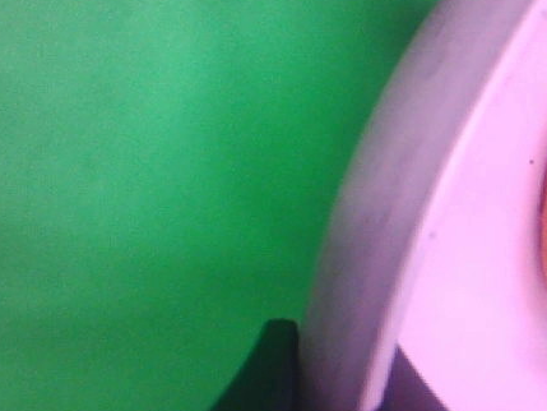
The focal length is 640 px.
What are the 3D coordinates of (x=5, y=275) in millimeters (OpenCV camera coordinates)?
(-71, 19, 179)

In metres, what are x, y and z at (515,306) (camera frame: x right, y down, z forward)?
(0.060, 0.025, 0.155)

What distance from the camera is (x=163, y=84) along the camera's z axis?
0.624 ft

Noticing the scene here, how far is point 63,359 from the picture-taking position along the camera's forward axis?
18.8cm

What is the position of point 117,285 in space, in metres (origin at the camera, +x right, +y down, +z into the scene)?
(-0.046, 0.023, 0.193)

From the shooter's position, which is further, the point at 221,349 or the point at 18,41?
the point at 221,349

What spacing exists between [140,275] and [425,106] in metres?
0.13

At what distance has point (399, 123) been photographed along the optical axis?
9.3 cm

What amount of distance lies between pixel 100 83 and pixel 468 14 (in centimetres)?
11.7

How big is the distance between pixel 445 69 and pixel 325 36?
126mm

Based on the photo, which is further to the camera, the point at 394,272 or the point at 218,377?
the point at 218,377

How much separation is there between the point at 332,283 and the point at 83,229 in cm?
10.9

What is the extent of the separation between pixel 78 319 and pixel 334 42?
0.12 m

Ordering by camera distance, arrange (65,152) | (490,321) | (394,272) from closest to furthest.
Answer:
1. (394,272)
2. (490,321)
3. (65,152)

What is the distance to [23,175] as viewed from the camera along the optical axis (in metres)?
0.17

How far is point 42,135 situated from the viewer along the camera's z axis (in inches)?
6.98

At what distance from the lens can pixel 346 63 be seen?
8.53 inches

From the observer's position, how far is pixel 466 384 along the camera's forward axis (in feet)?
0.49

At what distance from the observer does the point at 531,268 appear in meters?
0.15

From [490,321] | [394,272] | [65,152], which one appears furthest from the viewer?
[65,152]

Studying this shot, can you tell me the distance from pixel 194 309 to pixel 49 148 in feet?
0.21

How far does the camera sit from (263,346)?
0.10 m

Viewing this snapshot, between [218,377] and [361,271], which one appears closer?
[361,271]
